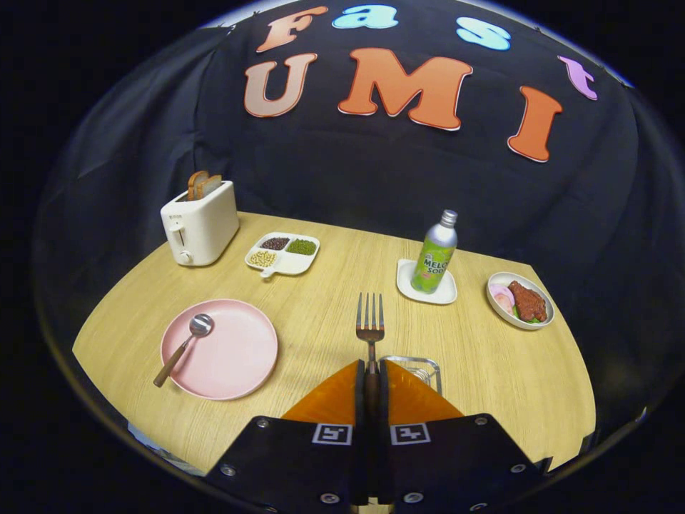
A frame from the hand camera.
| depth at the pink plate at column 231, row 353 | 31.0 cm |
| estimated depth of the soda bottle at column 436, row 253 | 40.2 cm |
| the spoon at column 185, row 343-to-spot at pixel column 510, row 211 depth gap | 31.0 cm |
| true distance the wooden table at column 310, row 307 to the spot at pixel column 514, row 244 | 72.9 cm |
